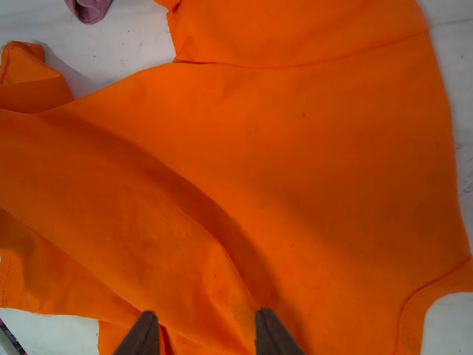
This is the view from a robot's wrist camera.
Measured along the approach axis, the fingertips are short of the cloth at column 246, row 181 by 11 cm.
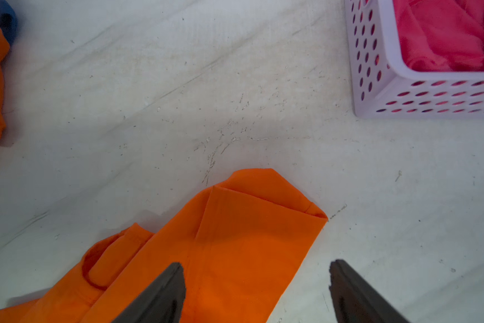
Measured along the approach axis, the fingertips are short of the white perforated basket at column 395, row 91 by 10 cm.
